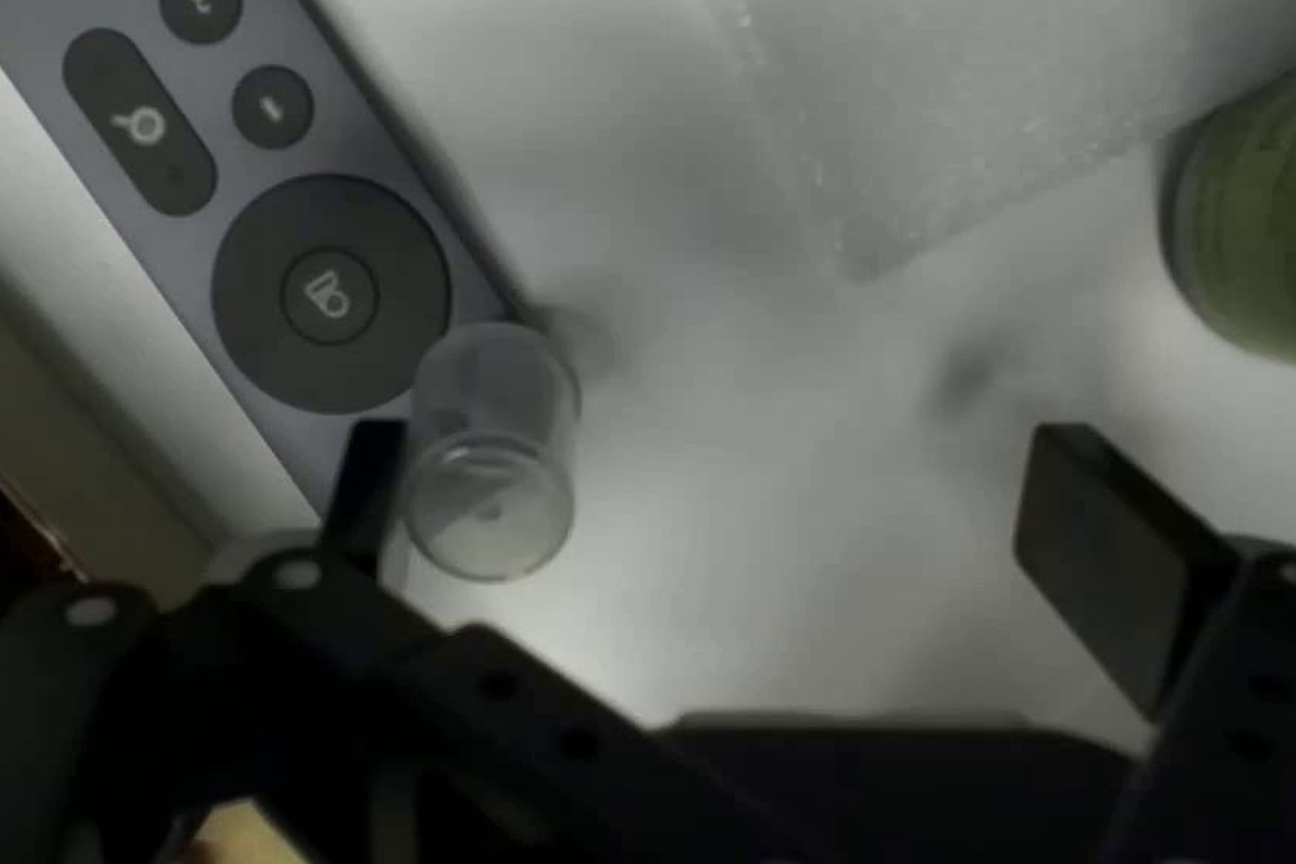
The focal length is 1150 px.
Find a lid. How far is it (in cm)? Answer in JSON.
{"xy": [486, 466], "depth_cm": 14.4}
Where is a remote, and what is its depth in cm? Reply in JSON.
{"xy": [155, 108], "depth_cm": 18.1}
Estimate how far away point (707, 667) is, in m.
0.199
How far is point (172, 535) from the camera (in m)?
0.186
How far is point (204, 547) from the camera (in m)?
0.192
